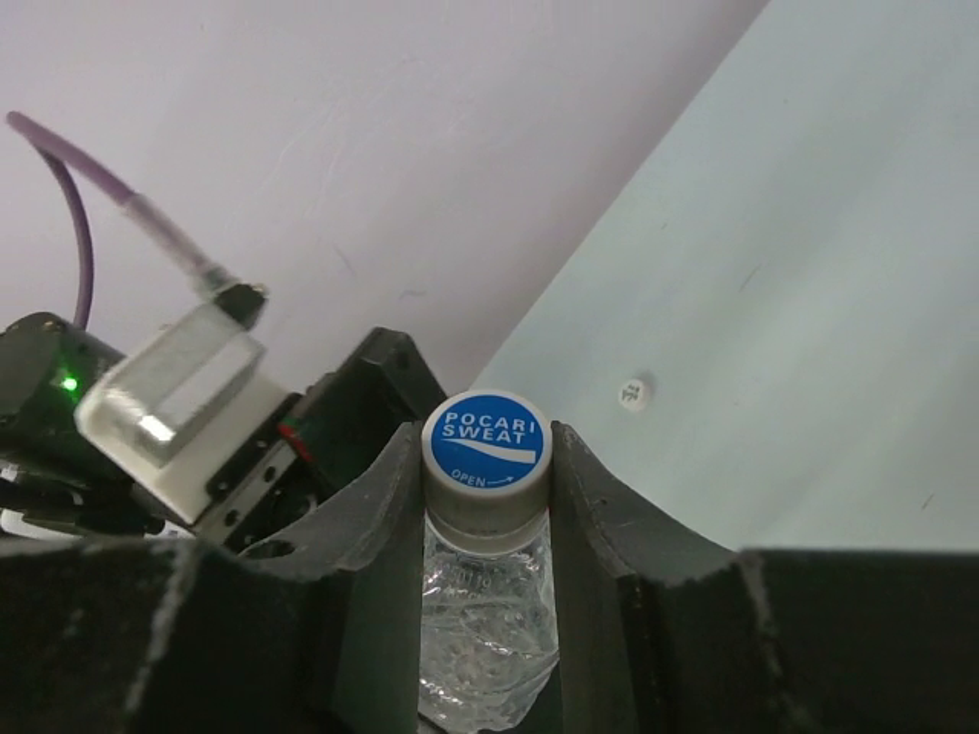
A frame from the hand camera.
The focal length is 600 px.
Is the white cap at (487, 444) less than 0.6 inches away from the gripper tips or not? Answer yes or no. no
